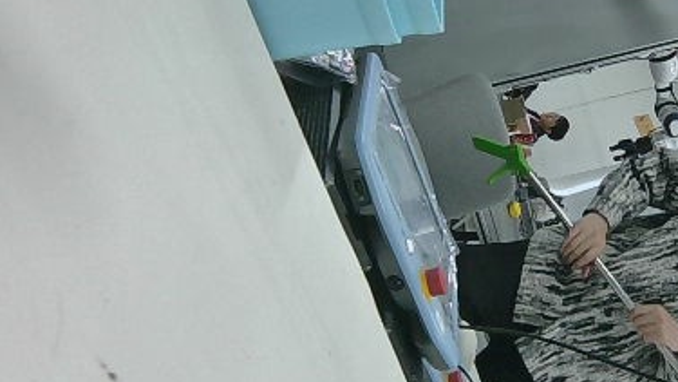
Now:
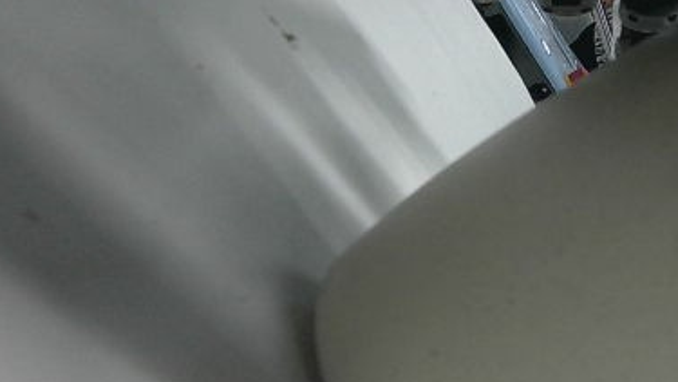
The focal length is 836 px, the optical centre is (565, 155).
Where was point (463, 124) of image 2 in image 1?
[269, 375]
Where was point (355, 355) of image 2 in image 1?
out of view
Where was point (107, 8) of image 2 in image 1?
out of view
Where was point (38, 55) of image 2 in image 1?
out of view
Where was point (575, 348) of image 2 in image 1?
out of view
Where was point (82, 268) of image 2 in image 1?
out of view
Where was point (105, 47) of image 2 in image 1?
out of view
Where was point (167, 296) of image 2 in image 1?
out of view
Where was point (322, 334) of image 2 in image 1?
out of view
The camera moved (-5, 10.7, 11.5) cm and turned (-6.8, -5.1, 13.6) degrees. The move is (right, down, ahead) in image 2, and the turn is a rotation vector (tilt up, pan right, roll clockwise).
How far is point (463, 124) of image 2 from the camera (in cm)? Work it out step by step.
Match in image 1: (269, 375)
Lens distortion: small
Without the rotation = (269, 375) rotated by (6.8, 5.1, -13.6) degrees = (402, 320)
Parallax in y = 320 − 124 = 196 px
Pixels from centre = 320 − 155 = 165 px
Depth = (focal length × move down − pixels from centre × move ahead) / parallax = (836 × 10.7 − 165 × 11.5) / 196 = (8945.2 − 1897.5) / 196 = 7047.7 / 196 = 36.0 cm
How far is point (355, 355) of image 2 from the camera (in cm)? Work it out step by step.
Match in image 1: out of view, so can't triangulate
Depth by eye ≈ 13.6 cm
